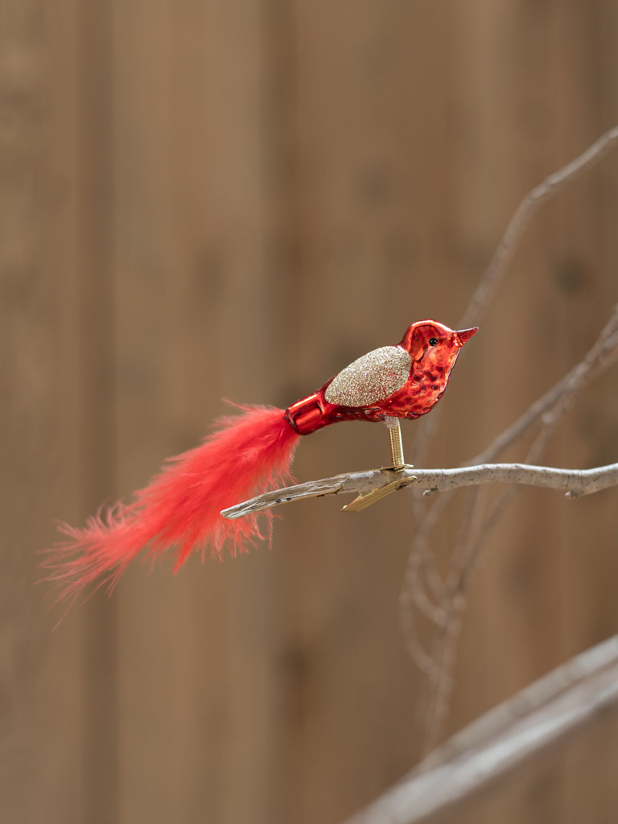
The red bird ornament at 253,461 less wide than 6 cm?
Yes.
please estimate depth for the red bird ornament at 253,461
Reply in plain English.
The red bird ornament at 253,461 sits 40.1 cm from the camera.
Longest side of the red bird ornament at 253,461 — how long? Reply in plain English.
Along its longest axis, the red bird ornament at 253,461 measures 15.5 cm.
